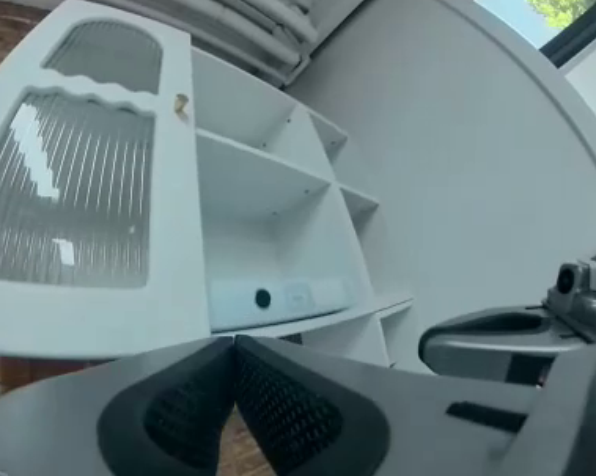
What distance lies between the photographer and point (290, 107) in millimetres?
766

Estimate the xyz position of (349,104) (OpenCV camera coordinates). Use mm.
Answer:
(307, -707, 1191)

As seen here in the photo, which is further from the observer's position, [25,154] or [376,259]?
[376,259]

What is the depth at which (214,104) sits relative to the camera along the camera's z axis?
0.655 meters

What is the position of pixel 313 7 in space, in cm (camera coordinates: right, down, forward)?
(20.9, -156.1, 123.5)

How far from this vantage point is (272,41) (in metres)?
1.055

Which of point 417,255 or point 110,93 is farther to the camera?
point 417,255

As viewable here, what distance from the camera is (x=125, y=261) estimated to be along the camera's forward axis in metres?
0.197

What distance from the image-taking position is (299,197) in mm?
682

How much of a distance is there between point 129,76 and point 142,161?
186 millimetres

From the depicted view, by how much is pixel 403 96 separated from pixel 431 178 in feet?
1.397

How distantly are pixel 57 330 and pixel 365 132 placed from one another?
1.278m

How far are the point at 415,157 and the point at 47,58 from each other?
3.865 feet

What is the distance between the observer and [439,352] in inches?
5.87

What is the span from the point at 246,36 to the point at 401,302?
1379mm

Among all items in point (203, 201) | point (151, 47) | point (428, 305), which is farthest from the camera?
point (428, 305)

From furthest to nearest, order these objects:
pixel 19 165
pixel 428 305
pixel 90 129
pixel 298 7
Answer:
pixel 298 7, pixel 428 305, pixel 90 129, pixel 19 165

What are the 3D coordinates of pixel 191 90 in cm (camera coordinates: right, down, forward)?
(-17.6, -26.1, 33.8)

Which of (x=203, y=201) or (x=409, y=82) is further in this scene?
(x=409, y=82)

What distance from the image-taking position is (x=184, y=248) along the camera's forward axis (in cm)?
24.1

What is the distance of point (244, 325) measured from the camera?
0.289 metres

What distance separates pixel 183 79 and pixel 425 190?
3.065 feet

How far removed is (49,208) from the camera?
154 millimetres
